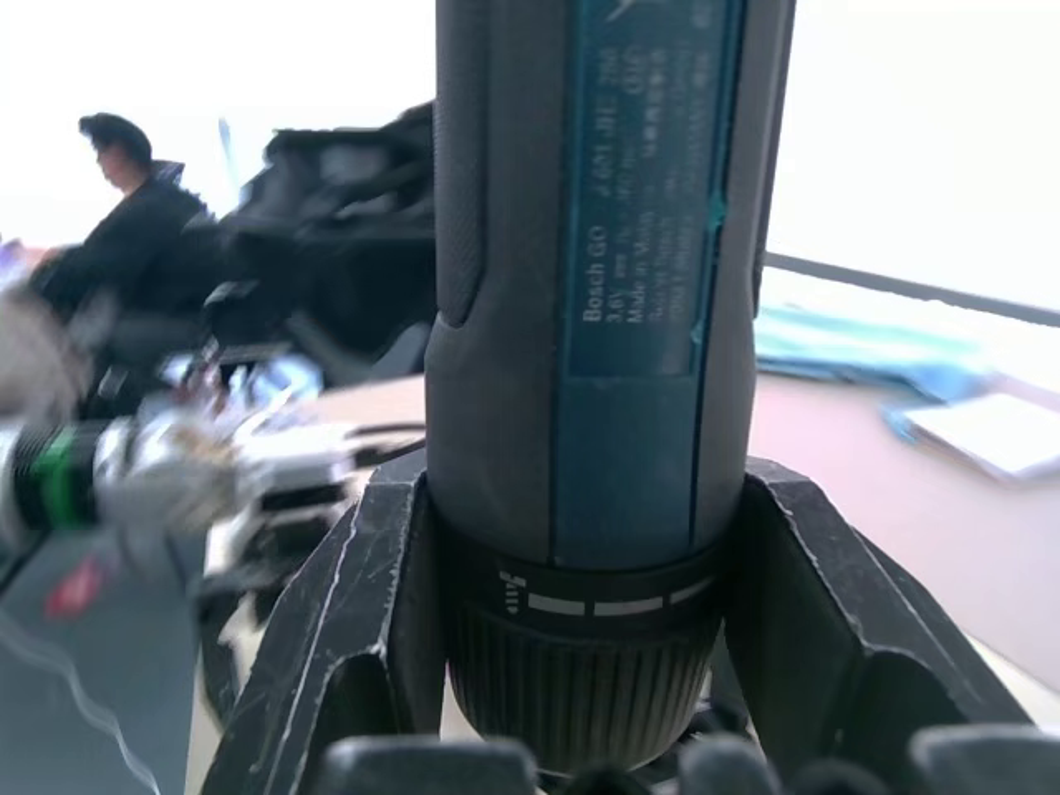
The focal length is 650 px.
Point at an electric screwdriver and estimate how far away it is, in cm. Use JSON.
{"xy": [608, 128], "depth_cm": 5.7}
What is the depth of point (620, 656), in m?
0.074
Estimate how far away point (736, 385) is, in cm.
6.7
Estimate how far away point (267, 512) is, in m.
0.325
